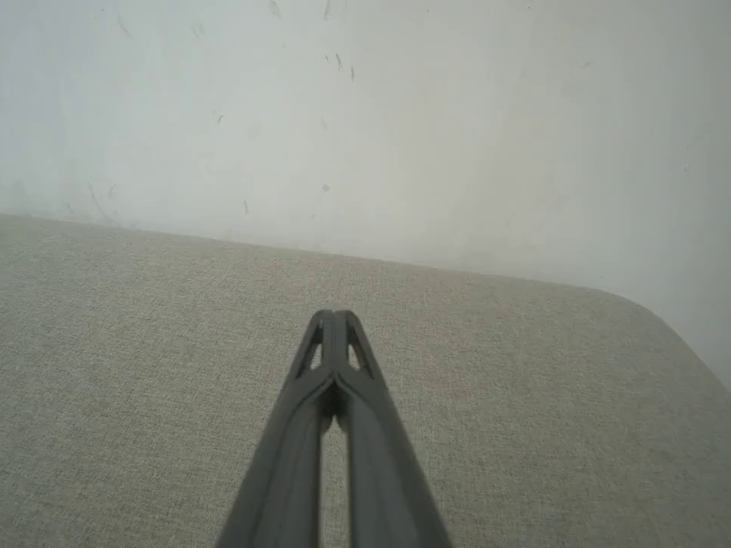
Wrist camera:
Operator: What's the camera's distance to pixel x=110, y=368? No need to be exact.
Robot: 26 centimeters
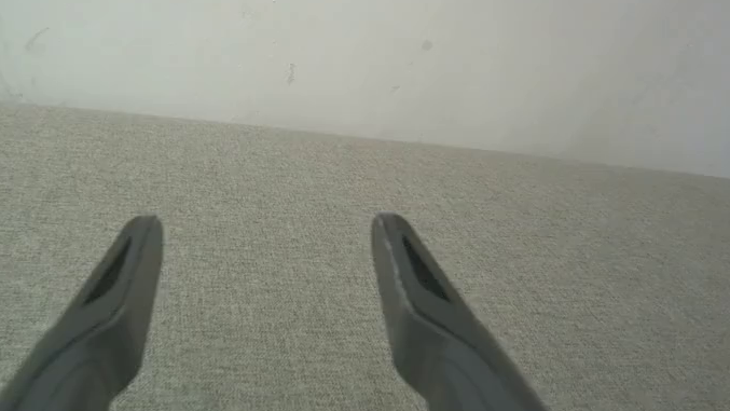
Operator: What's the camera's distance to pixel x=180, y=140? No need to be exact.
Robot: 32 centimeters
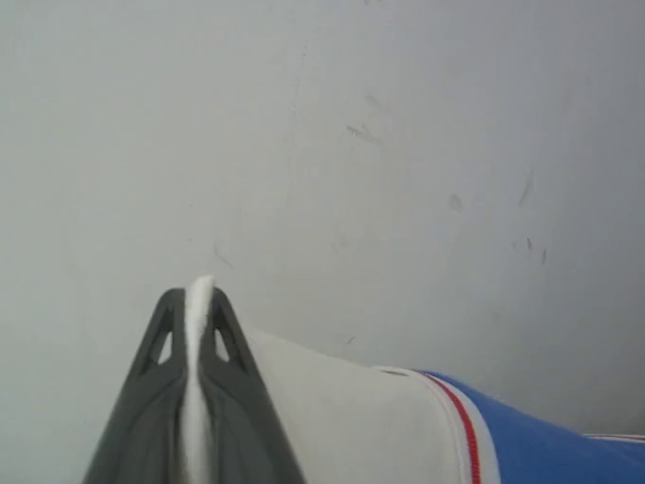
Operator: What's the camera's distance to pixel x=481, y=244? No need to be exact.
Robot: 43 centimeters
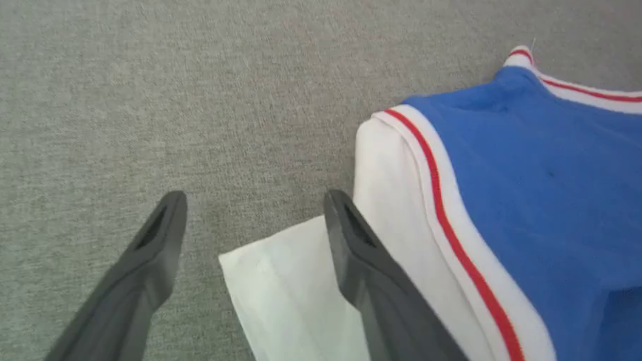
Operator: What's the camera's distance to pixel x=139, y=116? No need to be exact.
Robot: 15 centimeters
